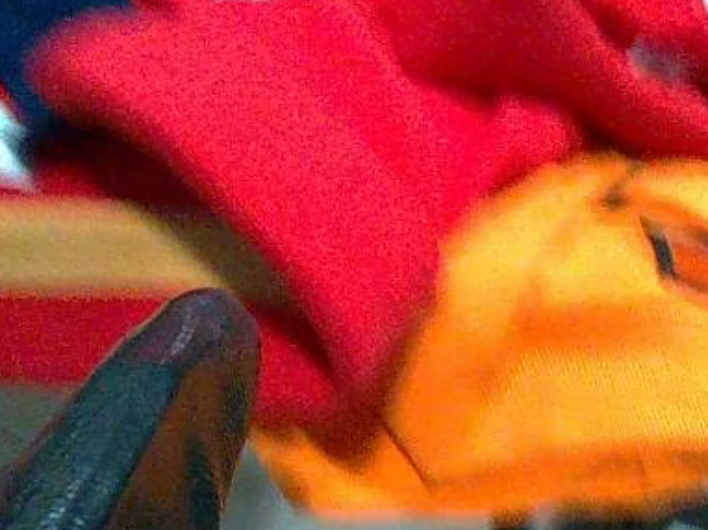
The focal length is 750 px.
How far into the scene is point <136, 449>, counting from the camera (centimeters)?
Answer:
Around 6.7 centimeters
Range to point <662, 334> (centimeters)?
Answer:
Around 16.6 centimeters
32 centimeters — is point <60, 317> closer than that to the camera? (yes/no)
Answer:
Yes
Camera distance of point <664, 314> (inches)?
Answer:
Around 6.7 inches
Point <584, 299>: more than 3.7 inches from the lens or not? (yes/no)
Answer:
Yes
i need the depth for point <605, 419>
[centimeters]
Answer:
Around 15.4 centimeters
